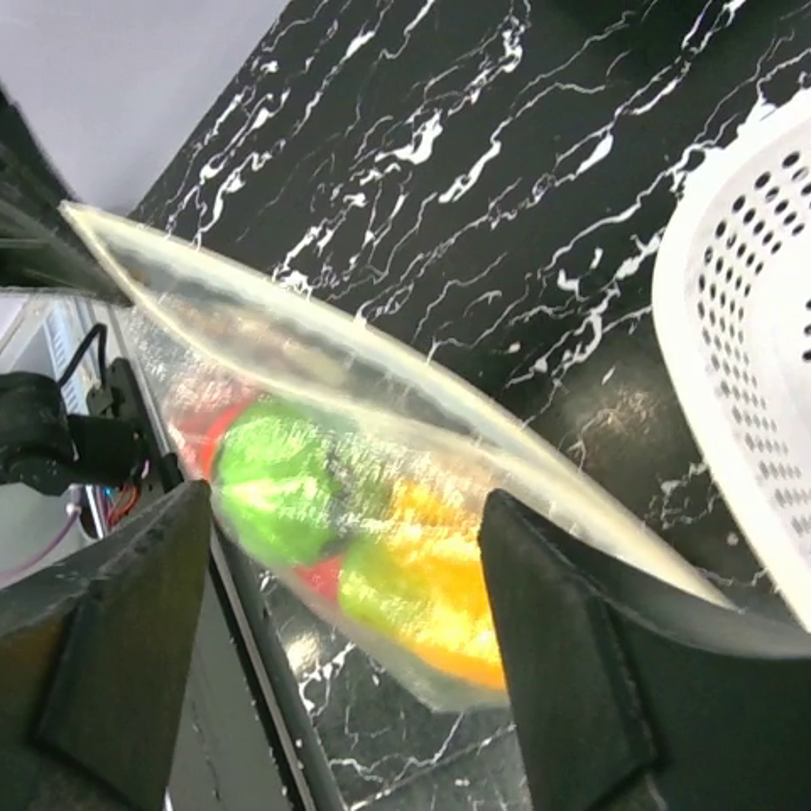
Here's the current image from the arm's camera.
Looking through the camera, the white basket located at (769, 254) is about 11.9 in away.
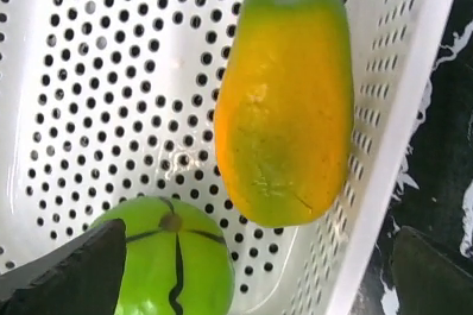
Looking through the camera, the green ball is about 8.2 in away.
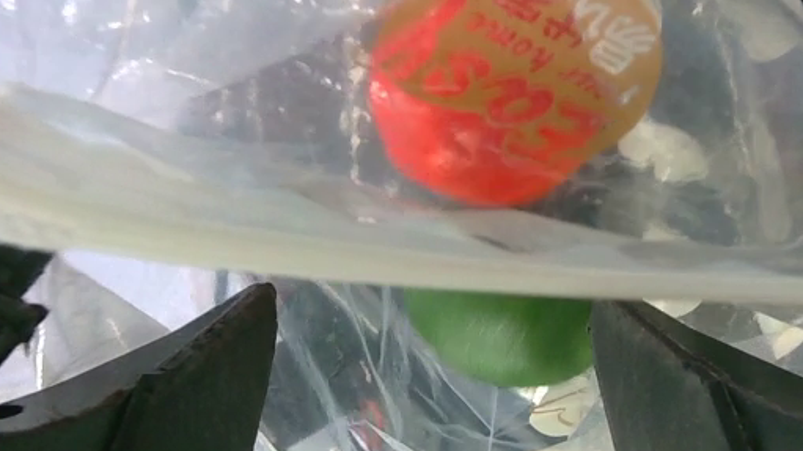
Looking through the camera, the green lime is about 6.5 in away.
